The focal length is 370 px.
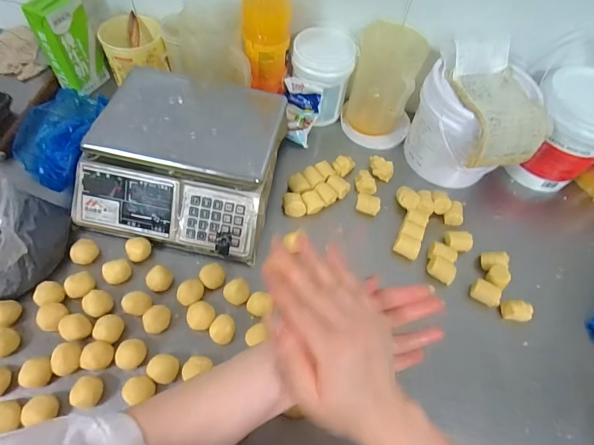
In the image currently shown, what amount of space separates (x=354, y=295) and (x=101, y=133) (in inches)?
21.57

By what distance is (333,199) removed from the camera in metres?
0.742

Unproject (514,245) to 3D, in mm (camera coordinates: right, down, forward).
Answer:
(441, 47, 750)

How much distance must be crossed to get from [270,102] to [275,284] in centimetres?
50.9

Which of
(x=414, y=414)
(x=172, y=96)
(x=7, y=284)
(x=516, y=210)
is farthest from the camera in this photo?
(x=516, y=210)

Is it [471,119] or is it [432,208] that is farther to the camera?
[432,208]

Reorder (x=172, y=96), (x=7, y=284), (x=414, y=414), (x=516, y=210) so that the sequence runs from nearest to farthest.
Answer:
(x=414, y=414) → (x=7, y=284) → (x=172, y=96) → (x=516, y=210)

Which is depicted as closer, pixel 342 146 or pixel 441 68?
pixel 441 68

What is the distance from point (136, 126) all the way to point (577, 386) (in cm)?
86.1

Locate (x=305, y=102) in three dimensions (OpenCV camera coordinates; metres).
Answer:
(0.019, -0.265, 0.813)

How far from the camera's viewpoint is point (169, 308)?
623 mm

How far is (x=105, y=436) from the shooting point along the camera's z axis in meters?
0.274

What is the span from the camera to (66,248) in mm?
635

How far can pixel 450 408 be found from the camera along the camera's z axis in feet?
2.061

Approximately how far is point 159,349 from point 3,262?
250 mm

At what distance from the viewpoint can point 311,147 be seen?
3.026 feet

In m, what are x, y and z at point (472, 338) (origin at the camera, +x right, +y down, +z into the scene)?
(0.316, 0.209, 0.664)

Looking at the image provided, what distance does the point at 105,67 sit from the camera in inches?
34.38

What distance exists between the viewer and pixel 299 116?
2.659 ft

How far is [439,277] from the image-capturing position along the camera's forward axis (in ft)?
2.217

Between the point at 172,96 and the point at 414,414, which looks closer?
the point at 414,414

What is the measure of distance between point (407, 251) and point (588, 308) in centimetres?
34.4

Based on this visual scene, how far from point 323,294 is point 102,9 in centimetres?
91.9
